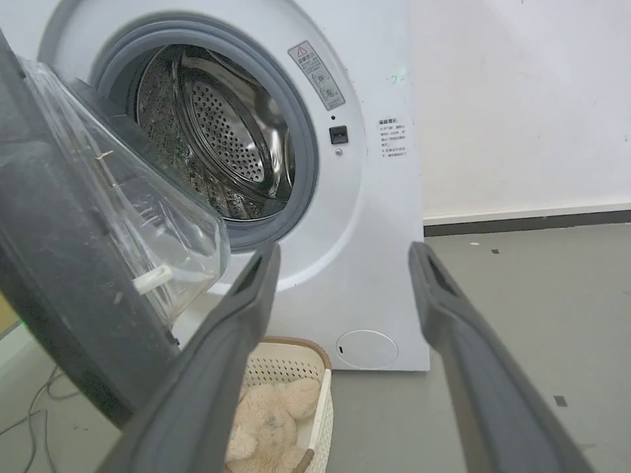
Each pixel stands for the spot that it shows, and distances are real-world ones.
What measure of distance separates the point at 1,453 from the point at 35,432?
6.9cm

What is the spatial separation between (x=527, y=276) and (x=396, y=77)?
0.687 meters

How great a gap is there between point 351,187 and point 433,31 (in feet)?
1.802

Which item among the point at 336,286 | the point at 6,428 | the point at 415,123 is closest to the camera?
the point at 415,123

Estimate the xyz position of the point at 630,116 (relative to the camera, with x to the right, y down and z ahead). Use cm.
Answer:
(78.0, -29.9, 70.6)

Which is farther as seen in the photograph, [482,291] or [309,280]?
[482,291]

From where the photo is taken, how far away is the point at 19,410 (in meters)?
0.778

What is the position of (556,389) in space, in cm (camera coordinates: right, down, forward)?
(43.3, 27.7, 53.3)

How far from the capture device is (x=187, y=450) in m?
0.055

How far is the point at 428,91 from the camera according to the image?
2.595ft

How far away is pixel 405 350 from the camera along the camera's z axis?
57.3 centimetres

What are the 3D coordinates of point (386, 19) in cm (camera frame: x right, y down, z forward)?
(7.3, -22.5, 32.2)

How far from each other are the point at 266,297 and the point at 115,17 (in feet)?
1.592

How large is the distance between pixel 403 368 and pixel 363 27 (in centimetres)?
55.8

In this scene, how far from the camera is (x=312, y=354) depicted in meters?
0.556

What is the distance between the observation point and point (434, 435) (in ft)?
1.710

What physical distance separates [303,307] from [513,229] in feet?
2.402

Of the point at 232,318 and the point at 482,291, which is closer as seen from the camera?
the point at 232,318

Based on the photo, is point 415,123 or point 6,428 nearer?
point 415,123

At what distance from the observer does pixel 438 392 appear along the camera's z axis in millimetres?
584

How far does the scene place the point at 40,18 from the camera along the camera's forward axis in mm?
405

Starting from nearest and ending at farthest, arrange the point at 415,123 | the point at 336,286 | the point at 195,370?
1. the point at 195,370
2. the point at 415,123
3. the point at 336,286

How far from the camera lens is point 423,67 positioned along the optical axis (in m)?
0.765
